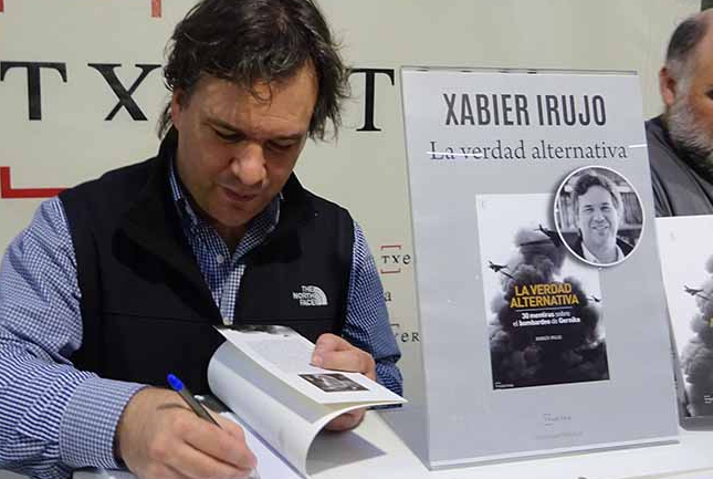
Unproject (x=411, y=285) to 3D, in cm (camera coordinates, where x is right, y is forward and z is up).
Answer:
(16, 182, -13)

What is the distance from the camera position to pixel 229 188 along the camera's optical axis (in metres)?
1.02

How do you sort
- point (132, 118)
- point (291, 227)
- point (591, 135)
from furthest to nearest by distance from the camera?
point (132, 118), point (291, 227), point (591, 135)

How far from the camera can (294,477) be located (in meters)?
0.64

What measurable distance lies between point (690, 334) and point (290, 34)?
70cm

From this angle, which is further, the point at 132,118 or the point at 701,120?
the point at 132,118

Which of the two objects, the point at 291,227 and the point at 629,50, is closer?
the point at 291,227

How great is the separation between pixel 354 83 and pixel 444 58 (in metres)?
0.26

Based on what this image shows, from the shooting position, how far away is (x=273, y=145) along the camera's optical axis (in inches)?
38.7

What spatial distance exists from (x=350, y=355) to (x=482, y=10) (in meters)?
1.24

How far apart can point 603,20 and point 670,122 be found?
0.71m

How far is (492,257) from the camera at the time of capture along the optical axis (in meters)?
0.73

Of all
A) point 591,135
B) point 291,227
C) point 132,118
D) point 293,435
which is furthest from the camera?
point 132,118

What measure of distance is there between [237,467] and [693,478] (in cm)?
49

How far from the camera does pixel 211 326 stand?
1.08 meters

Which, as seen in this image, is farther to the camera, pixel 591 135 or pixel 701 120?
pixel 701 120

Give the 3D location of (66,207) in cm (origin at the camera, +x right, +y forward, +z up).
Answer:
(-47, 105, 5)

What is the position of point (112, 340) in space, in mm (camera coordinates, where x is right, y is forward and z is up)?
(-407, 1070, -167)

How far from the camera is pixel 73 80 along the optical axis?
1.51m

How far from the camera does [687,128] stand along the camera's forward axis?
1.19m

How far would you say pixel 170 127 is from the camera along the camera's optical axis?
128cm

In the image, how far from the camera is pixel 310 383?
2.26 ft

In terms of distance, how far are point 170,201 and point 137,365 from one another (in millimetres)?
285
